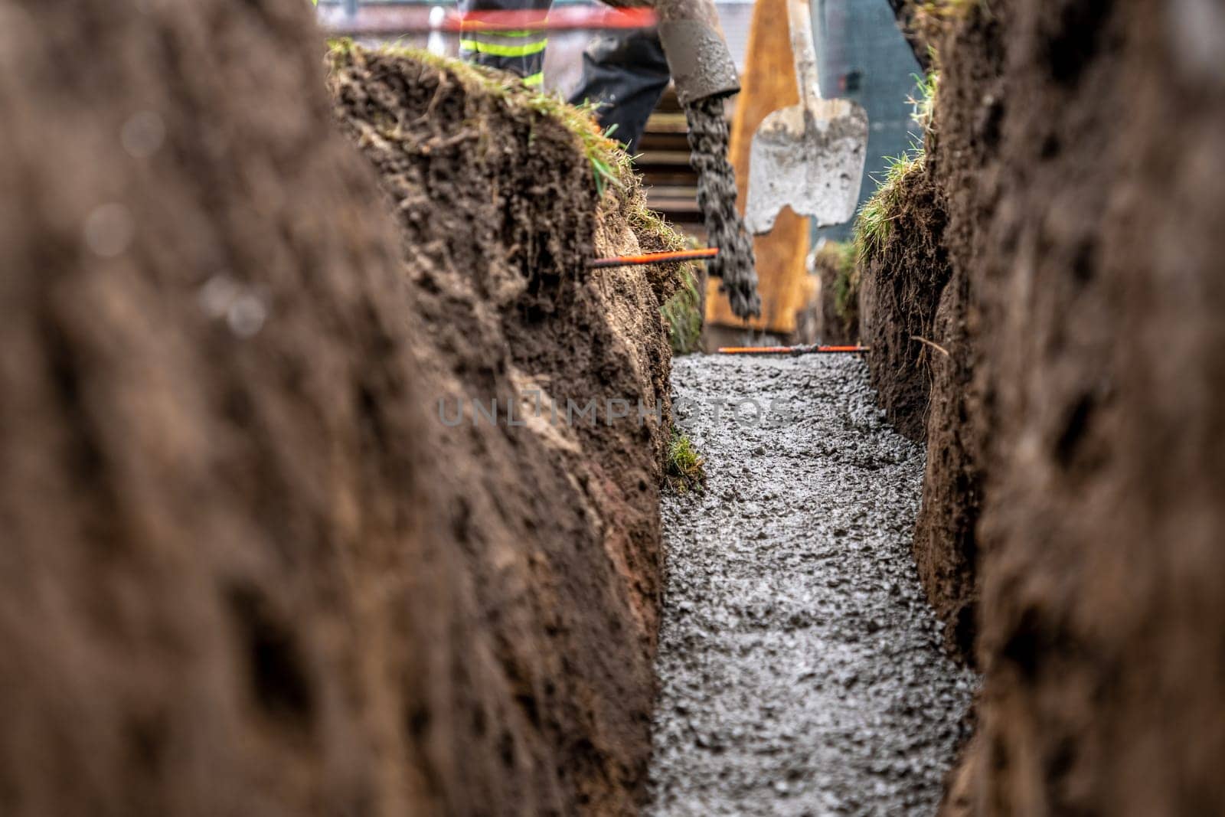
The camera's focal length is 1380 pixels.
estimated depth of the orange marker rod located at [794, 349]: 3.46m
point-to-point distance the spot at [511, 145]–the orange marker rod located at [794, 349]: 1.56m
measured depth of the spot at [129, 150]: 1.41m
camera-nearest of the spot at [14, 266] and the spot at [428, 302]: The spot at [14, 266]
